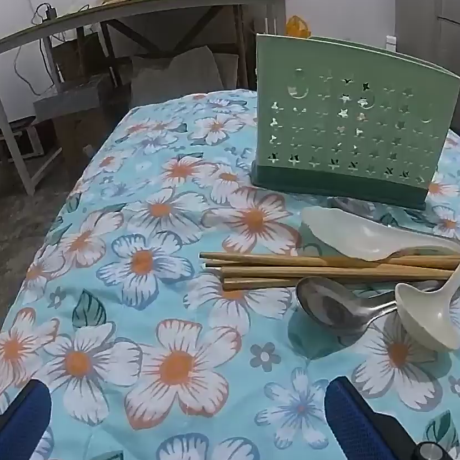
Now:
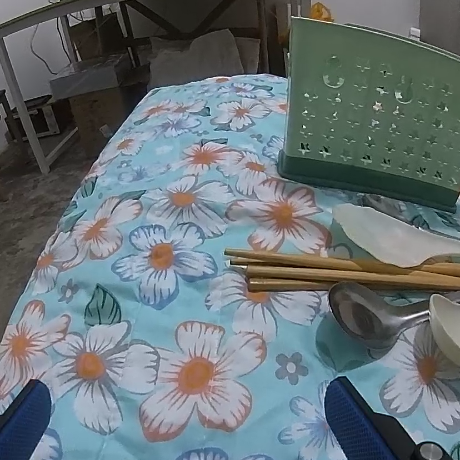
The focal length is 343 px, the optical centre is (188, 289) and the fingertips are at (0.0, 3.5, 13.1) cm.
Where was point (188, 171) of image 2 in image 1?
[166, 184]
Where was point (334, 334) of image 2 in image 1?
[305, 325]
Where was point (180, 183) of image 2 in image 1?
[158, 195]
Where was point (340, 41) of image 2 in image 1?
[303, 54]
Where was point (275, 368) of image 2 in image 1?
[249, 357]
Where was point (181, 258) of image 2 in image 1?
[160, 263]
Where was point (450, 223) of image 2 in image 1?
[419, 219]
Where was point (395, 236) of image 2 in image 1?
[362, 233]
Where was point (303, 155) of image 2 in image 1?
[273, 164]
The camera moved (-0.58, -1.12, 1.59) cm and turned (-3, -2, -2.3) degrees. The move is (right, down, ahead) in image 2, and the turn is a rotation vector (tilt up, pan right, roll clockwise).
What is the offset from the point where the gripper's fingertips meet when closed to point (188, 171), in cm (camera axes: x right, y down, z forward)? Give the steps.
In image 1: (166, 184)
Lens distortion: small
Without the rotation = (166, 184) rotated by (3, 2, 2.3) degrees = (182, 164)
Disparity in y = 164 − 171 = -7 px, too small to triangulate
Depth ≈ 28.4 cm
Right of the camera ≈ 0.0 cm
Down from the camera ≈ -10.2 cm
From the fingertips = (right, down, depth) − fingertips = (0.0, -10.2, 28.4) − (0.0, 3.5, 13.1) = (0.0, -13.7, 15.3) cm
Between the fingers? no
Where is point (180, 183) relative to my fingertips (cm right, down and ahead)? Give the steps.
In image 1: (158, 195)
Lens distortion: small
Without the rotation = (158, 195) rotated by (3, 2, 2.3) degrees = (174, 175)
Disparity in y = 175 − 183 = -8 px, too small to triangulate
Depth ≈ 26.5 cm
Right of the camera ≈ -0.6 cm
Down from the camera ≈ -8.5 cm
From the fingertips = (right, down, depth) − fingertips = (-0.6, -8.5, 26.5) − (0.0, 3.5, 13.1) = (-0.6, -12.0, 13.4) cm
Between the fingers? no
